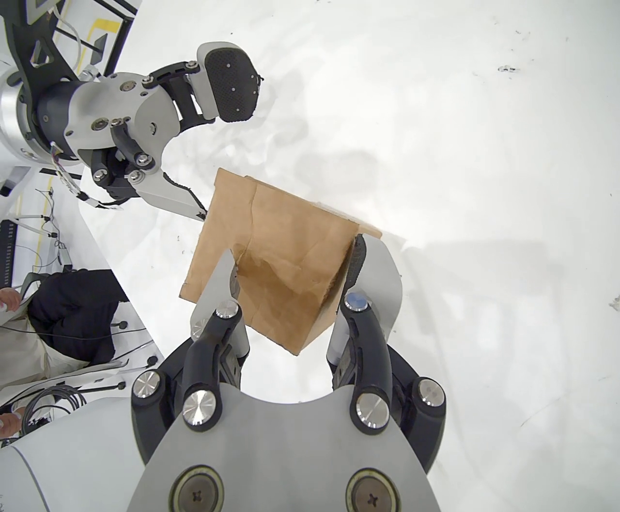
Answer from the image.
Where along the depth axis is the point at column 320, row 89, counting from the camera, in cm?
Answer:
20.5 cm
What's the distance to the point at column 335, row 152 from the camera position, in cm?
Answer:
19.9 cm
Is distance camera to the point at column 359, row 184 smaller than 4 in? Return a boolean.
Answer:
False
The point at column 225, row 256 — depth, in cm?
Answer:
11.5 cm
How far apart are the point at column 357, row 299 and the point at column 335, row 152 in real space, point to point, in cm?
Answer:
15.7 cm
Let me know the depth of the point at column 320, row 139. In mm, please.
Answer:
206 mm
